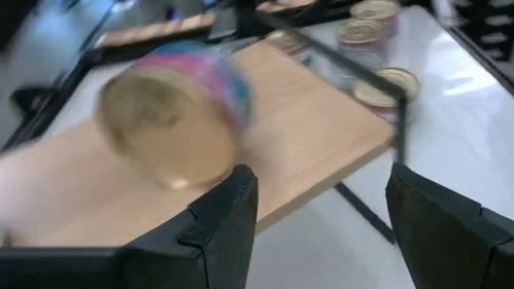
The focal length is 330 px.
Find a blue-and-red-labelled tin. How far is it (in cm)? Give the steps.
Location: (174, 111)
Opposite edges: (125, 71), (239, 152)
Apparent span = √((239 - 125)² + (152 - 71)²) = 140 px
Physical span ≈ 7.6 cm
Depth = focal length × physical span / apparent span = 330 × 7.6 / 140 = 17.9 cm
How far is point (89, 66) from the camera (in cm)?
72.2
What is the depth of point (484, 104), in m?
0.455
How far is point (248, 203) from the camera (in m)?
0.087
